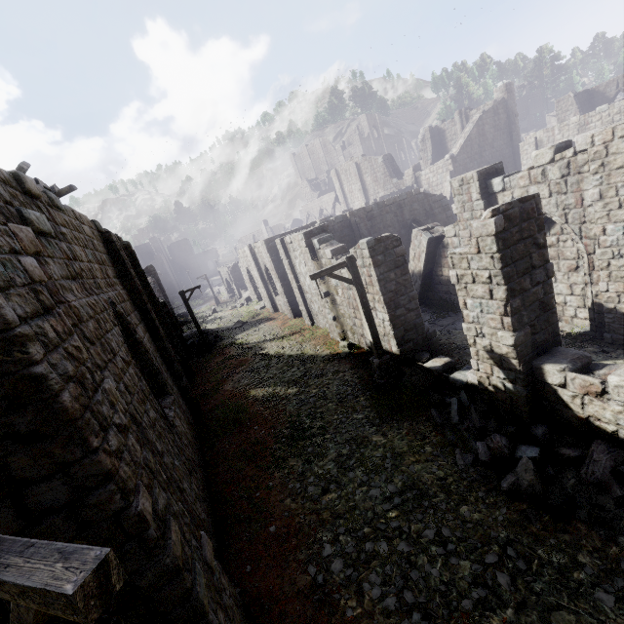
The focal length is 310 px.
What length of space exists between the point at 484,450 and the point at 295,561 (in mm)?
4511

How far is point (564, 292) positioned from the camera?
420 inches

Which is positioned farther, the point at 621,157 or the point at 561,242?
the point at 561,242

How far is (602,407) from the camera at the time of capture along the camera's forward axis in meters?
5.59

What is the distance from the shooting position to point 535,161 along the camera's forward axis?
952 cm

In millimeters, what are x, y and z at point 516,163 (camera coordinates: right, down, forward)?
(21789, -15861, 33281)

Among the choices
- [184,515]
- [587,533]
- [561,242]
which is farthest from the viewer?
[561,242]

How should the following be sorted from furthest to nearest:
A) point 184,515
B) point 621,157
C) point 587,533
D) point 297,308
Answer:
point 297,308 → point 621,157 → point 587,533 → point 184,515

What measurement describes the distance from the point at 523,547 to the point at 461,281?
491 cm

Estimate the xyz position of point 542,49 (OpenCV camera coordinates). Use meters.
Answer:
(47.72, -54.37, 64.56)

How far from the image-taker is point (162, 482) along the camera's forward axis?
4.45 metres

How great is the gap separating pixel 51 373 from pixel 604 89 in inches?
2103

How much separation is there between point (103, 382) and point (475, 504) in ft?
22.4

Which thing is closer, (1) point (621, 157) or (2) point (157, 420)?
(2) point (157, 420)

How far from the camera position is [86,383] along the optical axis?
366 cm

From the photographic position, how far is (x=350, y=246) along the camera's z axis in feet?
69.1

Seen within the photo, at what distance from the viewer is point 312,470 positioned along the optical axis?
8266 mm

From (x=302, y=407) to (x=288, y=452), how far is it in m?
2.39

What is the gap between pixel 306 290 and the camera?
19125 millimetres

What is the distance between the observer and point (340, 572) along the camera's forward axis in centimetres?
563

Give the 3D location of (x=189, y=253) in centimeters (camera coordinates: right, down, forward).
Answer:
(-3103, -1496, 7912)

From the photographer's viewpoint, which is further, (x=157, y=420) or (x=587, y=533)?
(x=157, y=420)

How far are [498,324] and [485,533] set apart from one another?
12.7 ft
